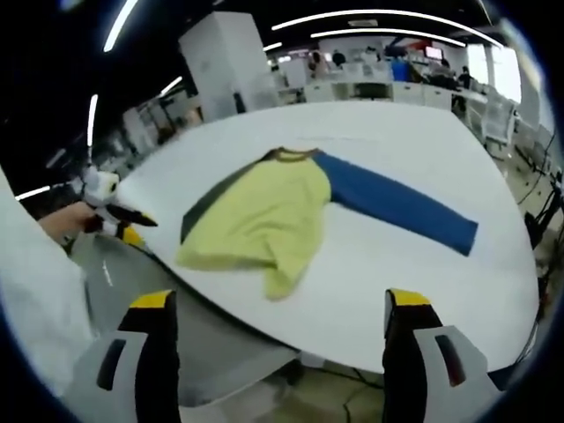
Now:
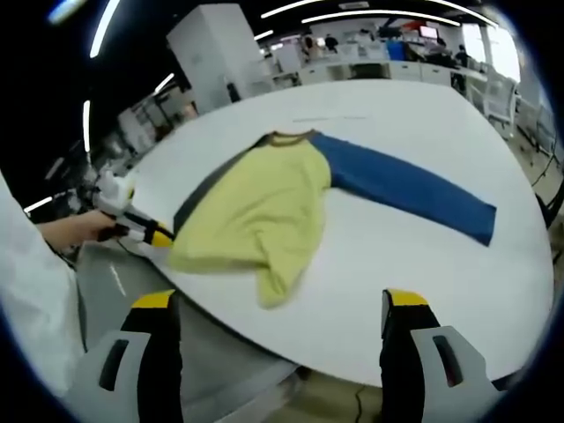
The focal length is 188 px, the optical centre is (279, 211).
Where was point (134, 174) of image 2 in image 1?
[136, 175]
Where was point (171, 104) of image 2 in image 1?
[176, 107]
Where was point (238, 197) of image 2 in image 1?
[246, 205]
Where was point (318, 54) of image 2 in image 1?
[324, 70]
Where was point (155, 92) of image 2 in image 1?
[161, 94]
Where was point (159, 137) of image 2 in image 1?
[161, 139]
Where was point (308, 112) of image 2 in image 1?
[313, 130]
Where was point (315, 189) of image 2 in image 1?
[317, 203]
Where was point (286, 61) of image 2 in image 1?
[293, 75]
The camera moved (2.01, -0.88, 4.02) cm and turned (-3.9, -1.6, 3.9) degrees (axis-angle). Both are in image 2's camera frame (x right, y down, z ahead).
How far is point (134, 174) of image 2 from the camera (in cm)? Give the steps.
Same point in image 1: (136, 175)
Lens distortion: too large to triangulate
Depth ≈ 113.4 cm
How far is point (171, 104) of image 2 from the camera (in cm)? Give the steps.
Same point in image 1: (176, 107)
Lens distortion: too large to triangulate
Depth ≈ 418.1 cm
